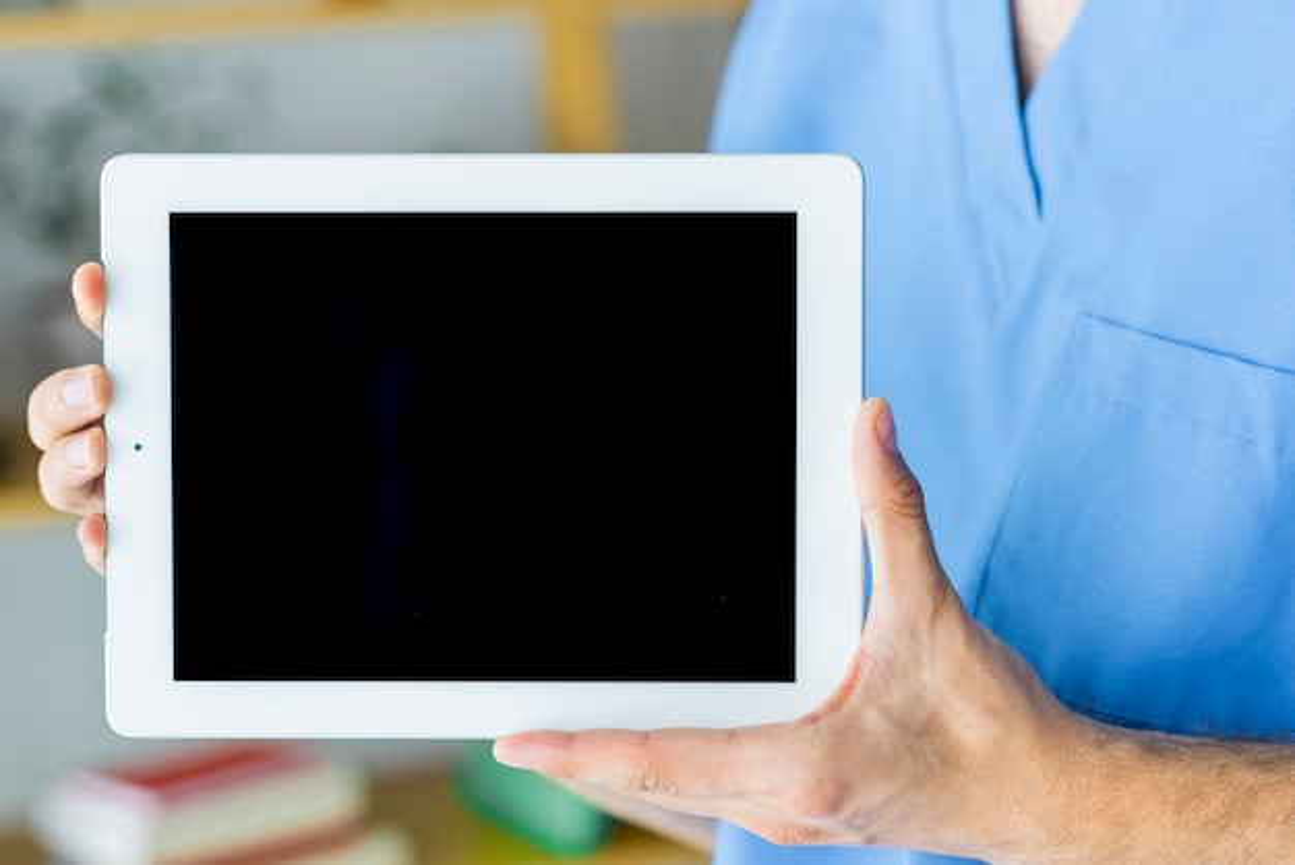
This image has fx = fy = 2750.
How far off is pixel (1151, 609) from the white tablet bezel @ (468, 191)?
They're about 26 cm apart.
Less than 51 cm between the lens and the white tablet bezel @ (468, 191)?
no
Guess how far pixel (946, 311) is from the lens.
Roughly 95 cm from the viewpoint.
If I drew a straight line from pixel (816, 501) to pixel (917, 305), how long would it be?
Straight line: 12 cm.
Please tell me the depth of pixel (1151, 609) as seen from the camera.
88 cm or so.
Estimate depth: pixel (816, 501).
Roughly 87 cm.
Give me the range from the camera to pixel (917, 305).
I'd say 96 cm.
